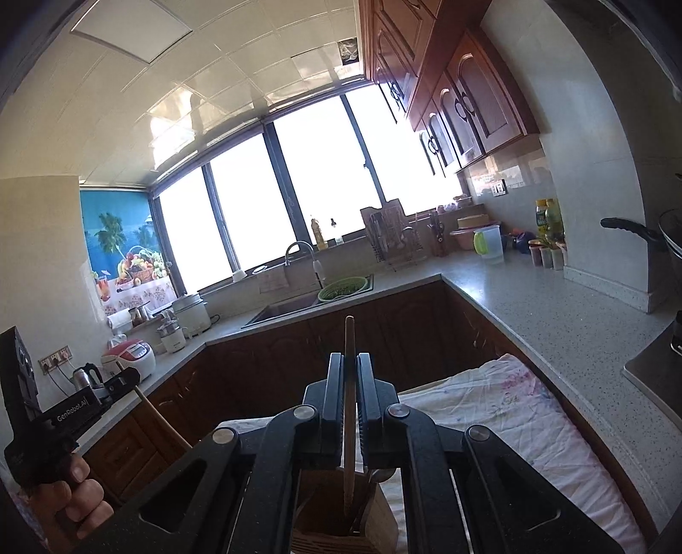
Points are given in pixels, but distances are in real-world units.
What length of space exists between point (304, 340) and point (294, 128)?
1660 mm

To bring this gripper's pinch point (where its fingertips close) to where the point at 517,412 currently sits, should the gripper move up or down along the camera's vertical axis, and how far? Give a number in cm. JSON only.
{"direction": "down", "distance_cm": 17.5}

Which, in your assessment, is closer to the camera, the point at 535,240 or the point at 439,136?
the point at 535,240

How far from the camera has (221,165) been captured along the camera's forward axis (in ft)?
6.338

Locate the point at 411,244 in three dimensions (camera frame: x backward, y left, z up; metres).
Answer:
(-1.563, -0.401, 0.293)

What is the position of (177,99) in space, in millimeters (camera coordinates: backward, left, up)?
(-1021, 1032, 1182)

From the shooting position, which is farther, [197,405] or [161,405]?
[197,405]

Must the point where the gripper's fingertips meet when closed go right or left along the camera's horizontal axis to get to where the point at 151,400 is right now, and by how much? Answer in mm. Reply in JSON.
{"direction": "left", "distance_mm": 938}

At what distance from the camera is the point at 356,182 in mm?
1867

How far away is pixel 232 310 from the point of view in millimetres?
2002

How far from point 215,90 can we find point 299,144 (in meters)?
0.843

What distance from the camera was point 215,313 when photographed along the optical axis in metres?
2.030

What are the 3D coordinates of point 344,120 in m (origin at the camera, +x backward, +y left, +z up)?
(-1.754, 0.016, 1.359)

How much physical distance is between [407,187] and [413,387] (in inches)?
55.12

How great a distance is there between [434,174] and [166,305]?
95.67 inches

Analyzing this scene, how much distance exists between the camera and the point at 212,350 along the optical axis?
147.1 centimetres

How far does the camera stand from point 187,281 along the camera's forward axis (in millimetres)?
2197

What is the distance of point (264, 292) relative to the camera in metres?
1.911

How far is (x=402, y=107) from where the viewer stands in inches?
47.83

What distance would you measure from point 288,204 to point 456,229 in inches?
49.34

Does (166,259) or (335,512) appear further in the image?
(166,259)

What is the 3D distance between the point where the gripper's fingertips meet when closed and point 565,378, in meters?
0.421

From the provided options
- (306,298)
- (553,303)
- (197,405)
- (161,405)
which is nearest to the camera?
(553,303)

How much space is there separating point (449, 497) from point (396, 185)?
2.023m

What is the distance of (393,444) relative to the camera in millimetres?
67

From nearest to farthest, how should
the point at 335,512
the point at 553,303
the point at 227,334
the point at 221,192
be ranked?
the point at 335,512 → the point at 553,303 → the point at 227,334 → the point at 221,192

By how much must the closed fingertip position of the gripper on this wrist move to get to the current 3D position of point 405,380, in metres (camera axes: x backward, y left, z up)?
(-1.249, -0.323, -0.450)
